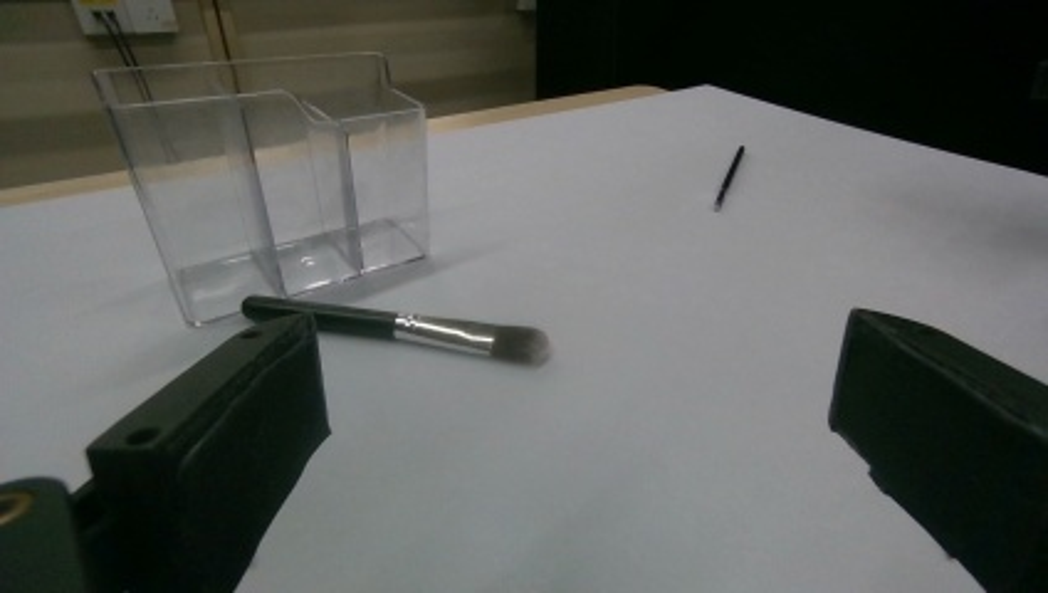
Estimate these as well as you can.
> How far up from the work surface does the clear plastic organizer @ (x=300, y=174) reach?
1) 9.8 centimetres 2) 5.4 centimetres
1)
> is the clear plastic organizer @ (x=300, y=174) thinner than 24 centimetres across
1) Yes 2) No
1)
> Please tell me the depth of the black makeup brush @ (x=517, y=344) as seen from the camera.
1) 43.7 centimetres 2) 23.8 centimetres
2)
